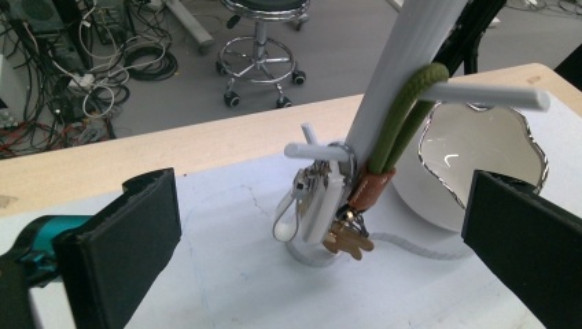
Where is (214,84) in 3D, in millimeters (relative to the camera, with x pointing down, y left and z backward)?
(-353, 337, -1312)

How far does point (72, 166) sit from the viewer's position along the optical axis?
311 mm

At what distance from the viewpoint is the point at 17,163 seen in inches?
11.99

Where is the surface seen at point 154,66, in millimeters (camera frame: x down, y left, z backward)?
(-435, 607, -1316)

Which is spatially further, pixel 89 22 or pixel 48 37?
pixel 89 22

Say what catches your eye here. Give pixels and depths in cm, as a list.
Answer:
- white stand (404,76): 12.2 cm

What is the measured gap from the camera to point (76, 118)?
108.1cm

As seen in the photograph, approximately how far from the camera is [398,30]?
115 mm

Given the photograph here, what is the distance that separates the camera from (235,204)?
0.964 ft

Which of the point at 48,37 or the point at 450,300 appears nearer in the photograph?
the point at 450,300

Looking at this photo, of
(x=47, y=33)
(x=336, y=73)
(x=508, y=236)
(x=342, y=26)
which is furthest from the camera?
(x=342, y=26)

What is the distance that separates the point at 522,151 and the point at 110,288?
341 millimetres

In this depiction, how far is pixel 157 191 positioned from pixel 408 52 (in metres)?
0.102

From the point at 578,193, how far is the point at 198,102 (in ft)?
3.883

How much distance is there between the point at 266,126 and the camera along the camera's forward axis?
383mm

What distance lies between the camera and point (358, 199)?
180mm

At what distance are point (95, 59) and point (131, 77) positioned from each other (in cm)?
18.5

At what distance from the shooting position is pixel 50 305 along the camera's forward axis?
0.732 ft
